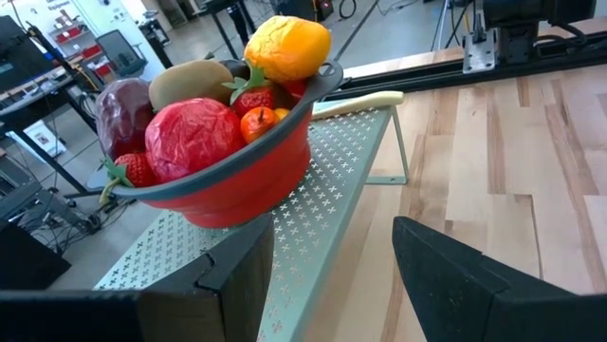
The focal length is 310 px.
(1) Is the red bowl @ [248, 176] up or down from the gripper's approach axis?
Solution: It's down.
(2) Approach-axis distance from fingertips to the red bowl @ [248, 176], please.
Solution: Around 10.9cm to go.
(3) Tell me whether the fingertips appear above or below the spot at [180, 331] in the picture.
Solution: In the picture, the fingertips are above the spot at [180, 331].
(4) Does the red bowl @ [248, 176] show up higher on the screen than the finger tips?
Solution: Yes.
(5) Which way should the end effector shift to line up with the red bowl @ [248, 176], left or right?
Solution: Left, judging by the image.
